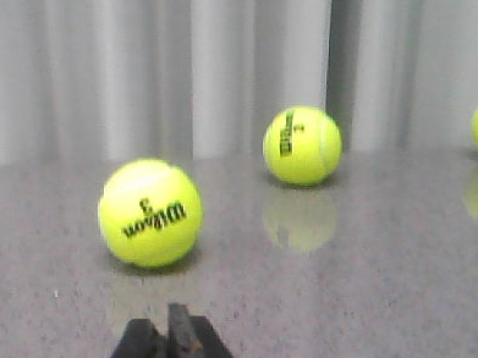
gripper opening for the tennis ball @ (148, 204) (mm):
65
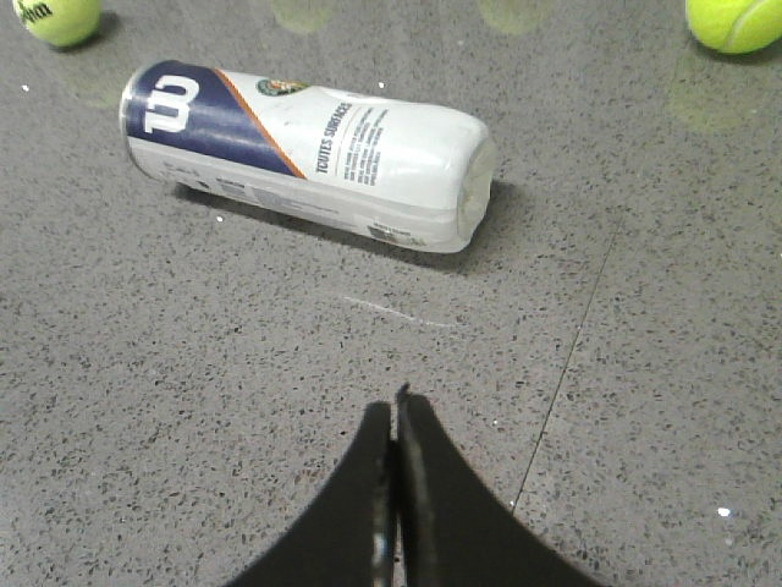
gripper opening for the can (mm):
70
